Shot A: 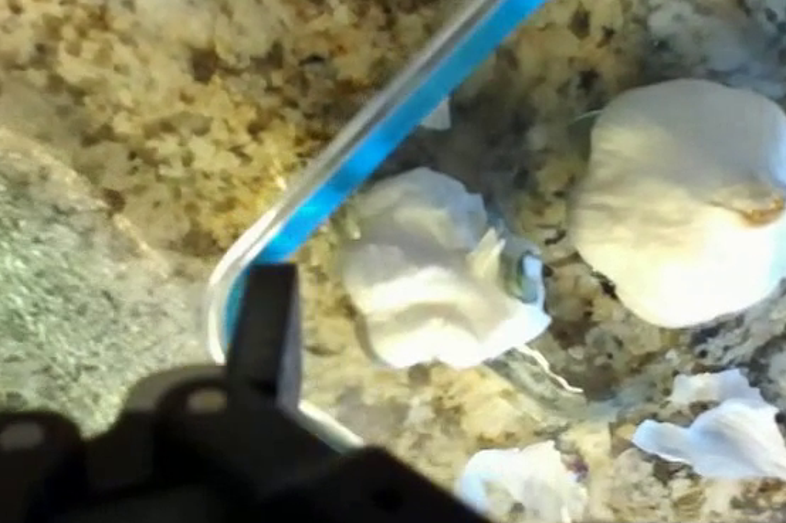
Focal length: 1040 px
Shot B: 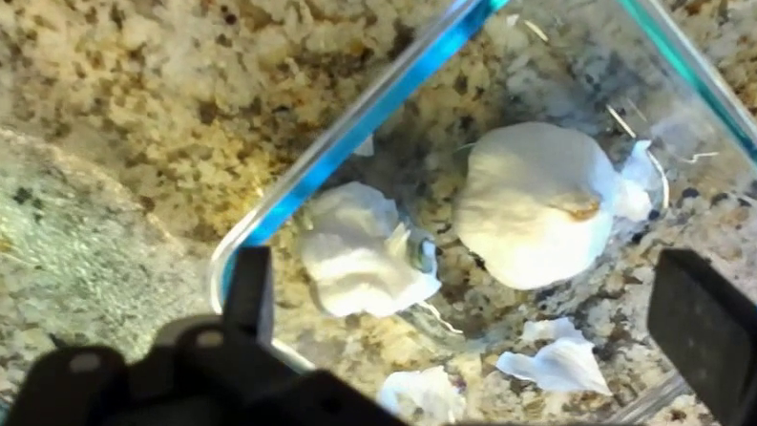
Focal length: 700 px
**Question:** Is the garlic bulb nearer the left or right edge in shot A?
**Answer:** right

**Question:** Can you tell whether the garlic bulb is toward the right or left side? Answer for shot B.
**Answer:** right

